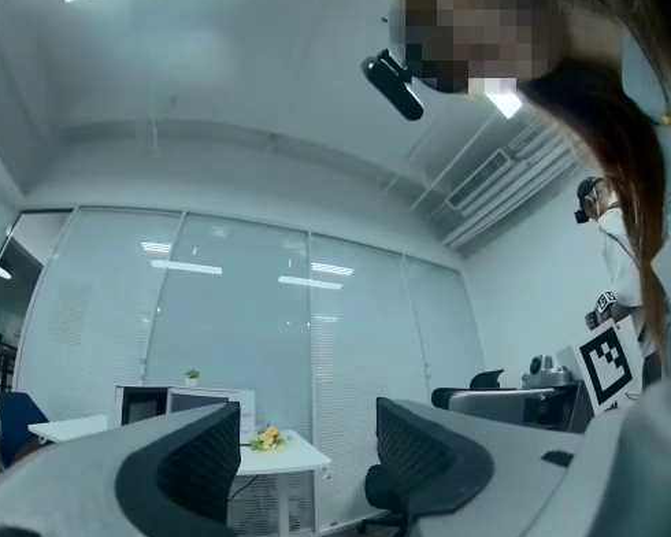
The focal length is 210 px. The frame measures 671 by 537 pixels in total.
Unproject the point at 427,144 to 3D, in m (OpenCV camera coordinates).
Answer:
(1.043, -1.393, 2.142)

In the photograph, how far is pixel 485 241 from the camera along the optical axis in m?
2.586

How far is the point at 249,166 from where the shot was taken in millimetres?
1925

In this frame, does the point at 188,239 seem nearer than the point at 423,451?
No

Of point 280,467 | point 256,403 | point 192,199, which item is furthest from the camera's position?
point 192,199

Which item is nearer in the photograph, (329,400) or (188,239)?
(329,400)

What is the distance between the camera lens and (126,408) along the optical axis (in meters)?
0.345

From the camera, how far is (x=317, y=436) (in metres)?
1.034

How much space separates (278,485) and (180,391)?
0.802 metres

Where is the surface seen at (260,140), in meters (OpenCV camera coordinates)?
(-0.771, -1.440, 2.055)

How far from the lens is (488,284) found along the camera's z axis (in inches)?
93.66

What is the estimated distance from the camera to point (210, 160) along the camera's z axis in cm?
176.2

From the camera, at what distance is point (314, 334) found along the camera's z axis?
137.5cm

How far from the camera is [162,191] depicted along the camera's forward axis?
4.551 ft

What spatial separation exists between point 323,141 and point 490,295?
2593 mm

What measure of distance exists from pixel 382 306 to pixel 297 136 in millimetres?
1848

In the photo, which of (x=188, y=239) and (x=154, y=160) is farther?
(x=154, y=160)

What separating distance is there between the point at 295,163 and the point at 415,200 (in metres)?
1.699

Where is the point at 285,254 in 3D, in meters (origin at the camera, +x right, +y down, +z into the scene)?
(-0.390, -0.119, 1.606)

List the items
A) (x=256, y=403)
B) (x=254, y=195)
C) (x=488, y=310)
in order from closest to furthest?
(x=256, y=403)
(x=254, y=195)
(x=488, y=310)

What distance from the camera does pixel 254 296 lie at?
1.328 meters

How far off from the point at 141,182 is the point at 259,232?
47.59 inches

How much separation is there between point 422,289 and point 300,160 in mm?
1950
